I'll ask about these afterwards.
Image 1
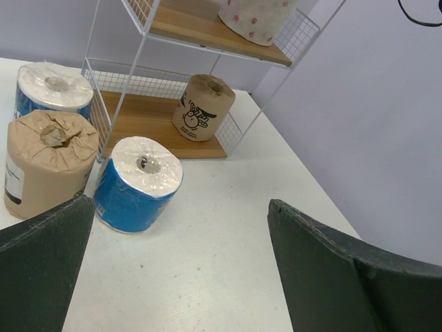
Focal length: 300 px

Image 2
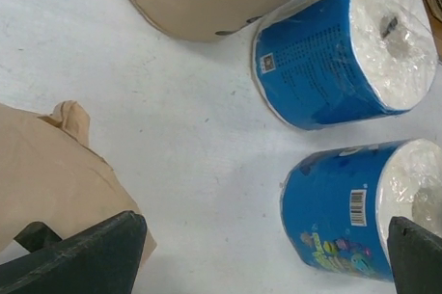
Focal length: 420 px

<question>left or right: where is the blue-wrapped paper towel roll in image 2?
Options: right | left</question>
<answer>right</answer>
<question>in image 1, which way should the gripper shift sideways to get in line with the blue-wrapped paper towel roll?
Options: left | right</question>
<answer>left</answer>
